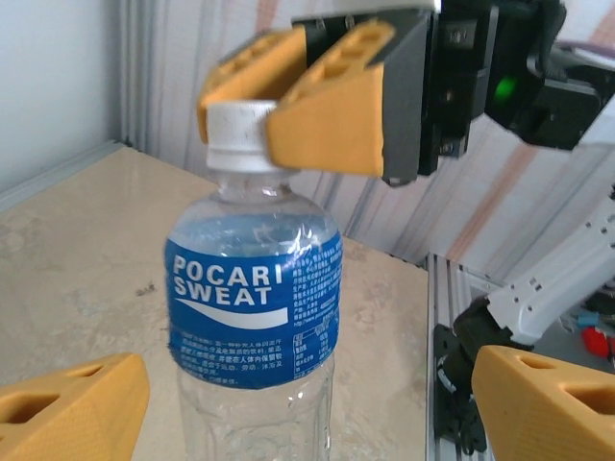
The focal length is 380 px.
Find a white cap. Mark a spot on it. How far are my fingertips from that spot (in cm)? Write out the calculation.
Where the fingertips would meet: at (306, 364), depth ~ 9.4 cm
White cap: at (235, 122), depth ~ 11.5 cm
Forward = object depth - fingertip depth = 11.5 - 9.4 = 2.1 cm
Right of the fingertips ~ -2.2 cm
Down from the fingertips ~ -6.7 cm
Straight-line distance = sqrt(forward**2 + right**2 + down**2) = sqrt(2.1**2 + (-2.2)**2 + (-6.7)**2) = 7.4 cm
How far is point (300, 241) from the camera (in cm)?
12.0
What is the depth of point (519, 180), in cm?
69.3
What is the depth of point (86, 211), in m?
0.631
